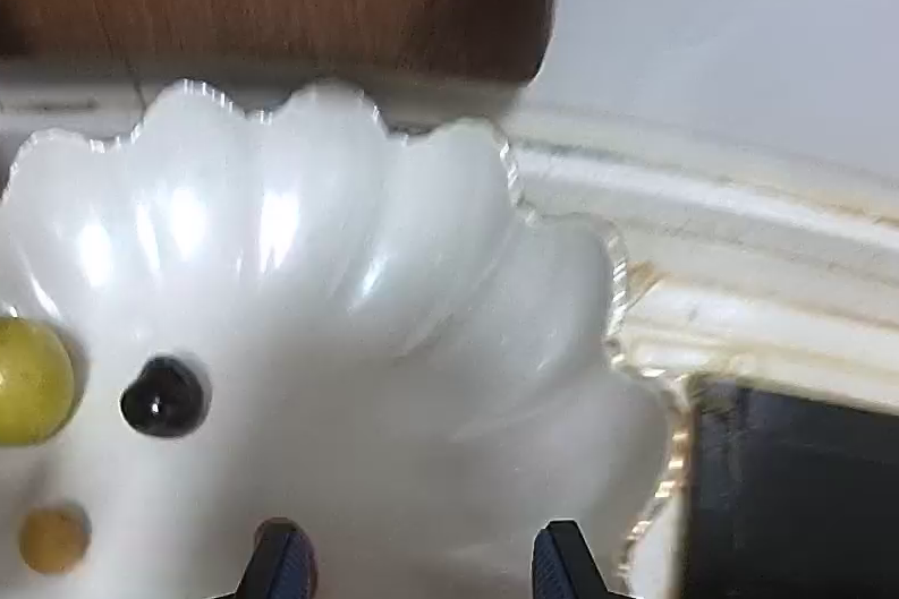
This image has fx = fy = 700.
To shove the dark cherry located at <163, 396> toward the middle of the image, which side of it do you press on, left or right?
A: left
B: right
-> A
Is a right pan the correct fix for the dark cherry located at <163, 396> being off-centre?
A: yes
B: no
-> B
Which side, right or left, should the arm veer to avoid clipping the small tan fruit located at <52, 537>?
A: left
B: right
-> B
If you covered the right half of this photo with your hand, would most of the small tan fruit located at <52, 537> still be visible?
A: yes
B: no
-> A
